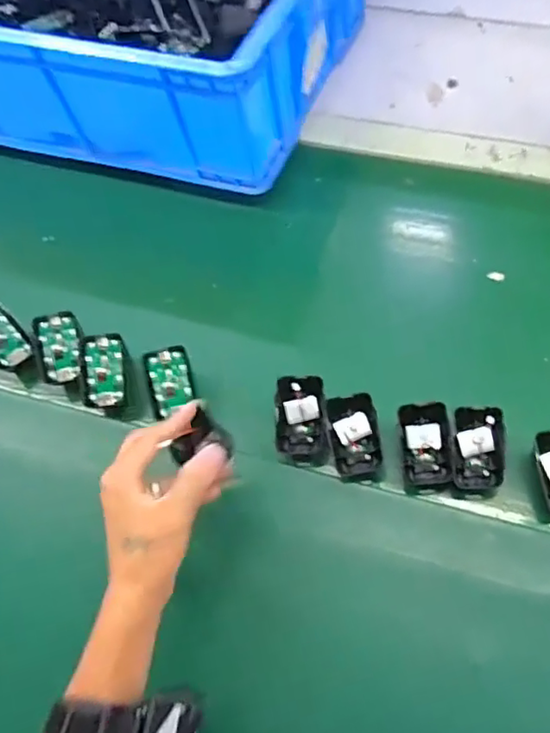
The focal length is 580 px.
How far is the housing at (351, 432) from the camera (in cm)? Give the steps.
Edge pixels: (350, 395), (361, 481)
Actual size ≈ 7.6 cm
Size in the image = √((361 - 350)² + (481 - 395)²) = 87 px
Distance from the camera = focal length · actual size / size in the image = 580 · 7.6 / 87 = 50.7 cm
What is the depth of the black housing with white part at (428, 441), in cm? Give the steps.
Edge pixels: (422, 404), (428, 490)
Actual size ≈ 7.5 cm
Size in the image = √((428 - 422)² + (490 - 404)²) = 86 px
Distance from the camera = focal length · actual size / size in the image = 580 · 7.5 / 86 = 50.6 cm
